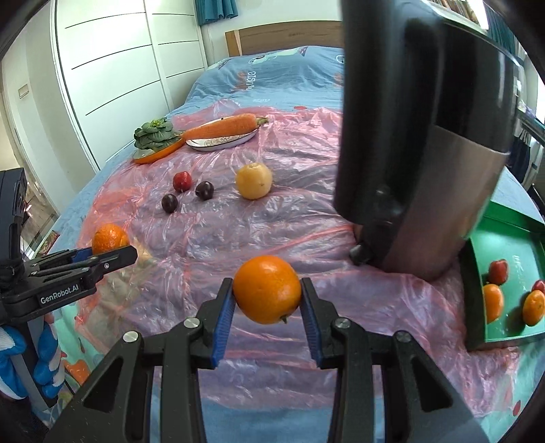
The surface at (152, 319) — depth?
17.9 cm or so.
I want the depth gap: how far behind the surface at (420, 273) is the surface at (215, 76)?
82.4 cm.
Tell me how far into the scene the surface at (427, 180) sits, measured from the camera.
The camera is 11.1 cm from the surface at (427, 180).
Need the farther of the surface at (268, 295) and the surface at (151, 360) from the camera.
The surface at (268, 295), it's more distant.
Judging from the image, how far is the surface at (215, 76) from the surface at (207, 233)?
Approximately 119.6 cm.
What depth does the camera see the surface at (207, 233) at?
The depth is 25.3 cm.
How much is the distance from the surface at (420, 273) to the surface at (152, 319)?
It's about 27.6 cm.
